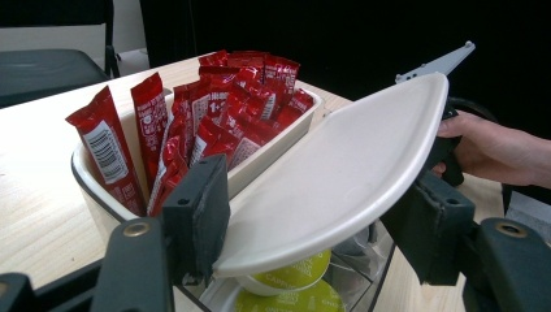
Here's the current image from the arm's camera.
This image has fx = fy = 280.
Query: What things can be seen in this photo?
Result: There are red packets in a pale bin, a white plate-like piece, green-lidded items, a light wooden table, a dark chair and a person's hand.
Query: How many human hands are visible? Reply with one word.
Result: One
Query: How far away from the viewer does the white tray near <87, 182> sit (inches)?
Result: 4.5 inches.
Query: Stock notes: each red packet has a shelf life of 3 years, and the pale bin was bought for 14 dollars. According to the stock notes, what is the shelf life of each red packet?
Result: 3 years
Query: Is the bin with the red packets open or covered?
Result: The bin is open at the top, with the packets showing.
Query: How long would a straight line from the white tray near <87, 182> to point <384, 298> be (inches)?
Result: 9.5 inches.
Query: Estimate the real-world distance between point <263, 115> and point <22, 183>. (Unit: inches)
Result: 10.3 inches.
